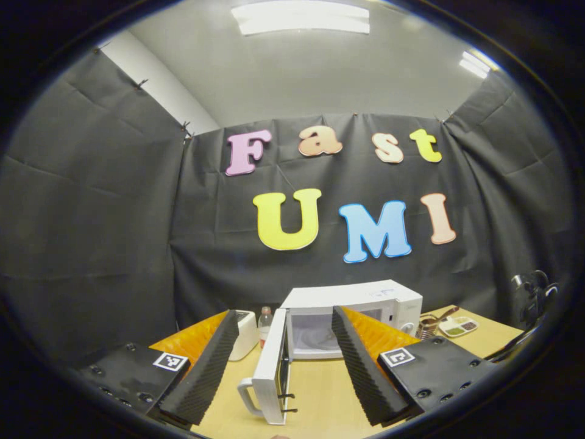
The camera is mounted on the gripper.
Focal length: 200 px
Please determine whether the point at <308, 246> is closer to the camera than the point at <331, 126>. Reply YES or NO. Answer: YES
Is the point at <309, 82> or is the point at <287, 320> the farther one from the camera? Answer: point at <309, 82>
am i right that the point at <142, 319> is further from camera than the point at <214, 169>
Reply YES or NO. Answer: NO
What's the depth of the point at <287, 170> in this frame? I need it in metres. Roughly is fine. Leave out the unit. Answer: 1.08
